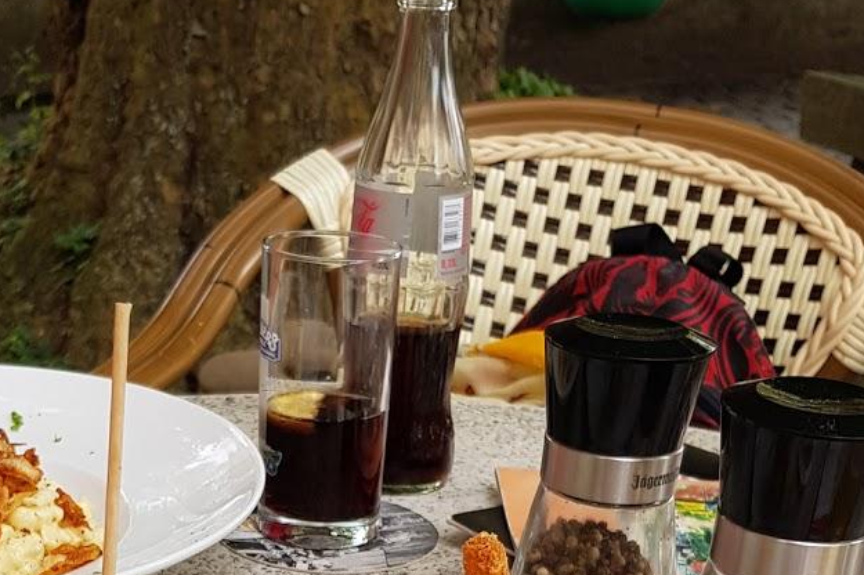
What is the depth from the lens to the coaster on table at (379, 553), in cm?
71.6
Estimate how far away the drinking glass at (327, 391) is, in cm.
71.3
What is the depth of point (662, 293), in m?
0.94
